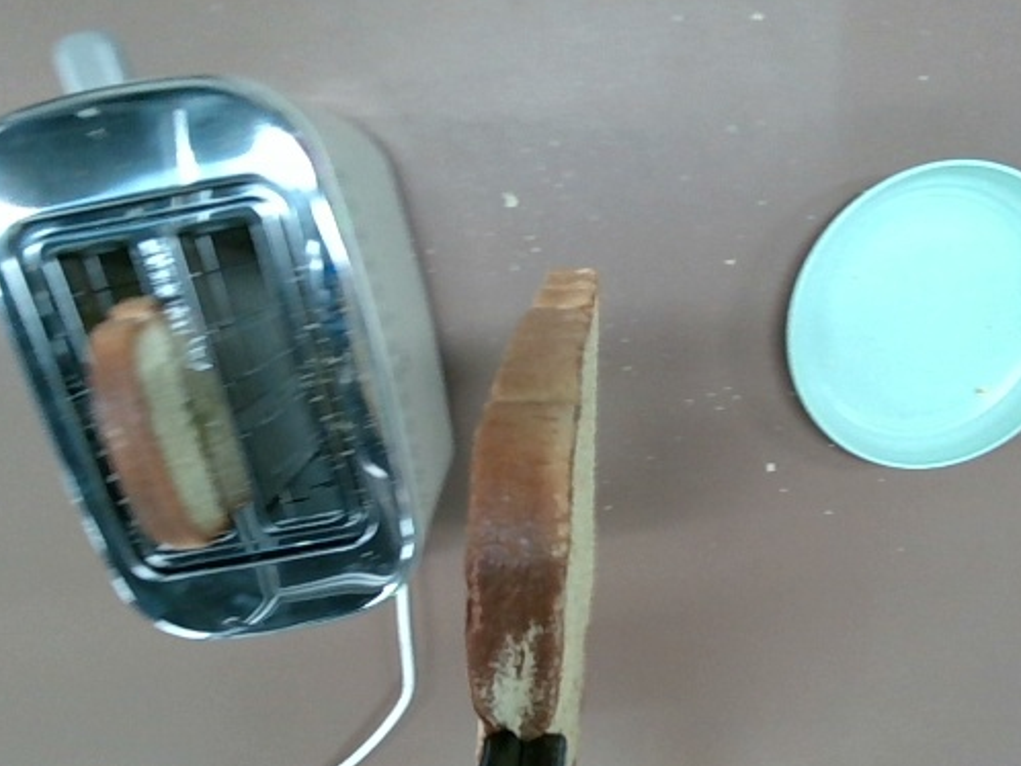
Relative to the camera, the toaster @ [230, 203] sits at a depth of 32.0 centimetres.
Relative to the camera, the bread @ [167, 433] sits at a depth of 31.5 centimetres.
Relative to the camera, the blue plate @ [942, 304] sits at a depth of 52.2 centimetres.
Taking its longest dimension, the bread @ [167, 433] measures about 10.6 centimetres.
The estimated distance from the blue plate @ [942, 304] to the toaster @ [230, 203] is 43.3 centimetres.
